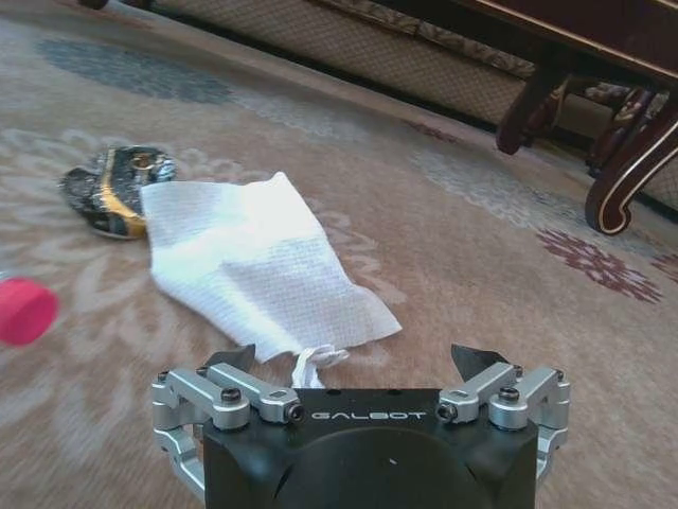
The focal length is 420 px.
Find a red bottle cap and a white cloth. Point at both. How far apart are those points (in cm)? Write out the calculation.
Red bottle cap: pixel (21, 312), depth ≈ 20.0 cm
White cloth: pixel (255, 266), depth ≈ 29.8 cm
Gap in the image plane ≈ 9.8 cm
Depth gap = 29.8 − 20.0 = 9.8 cm
Total distance = √(gap in the image plane² + depth gap²) = √(9.8² + 9.8²) = 13.9 cm
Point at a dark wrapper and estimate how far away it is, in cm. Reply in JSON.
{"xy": [111, 190], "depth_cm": 34.5}
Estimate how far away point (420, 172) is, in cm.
84.1
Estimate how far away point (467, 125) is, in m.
1.86
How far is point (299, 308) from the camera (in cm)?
29.6
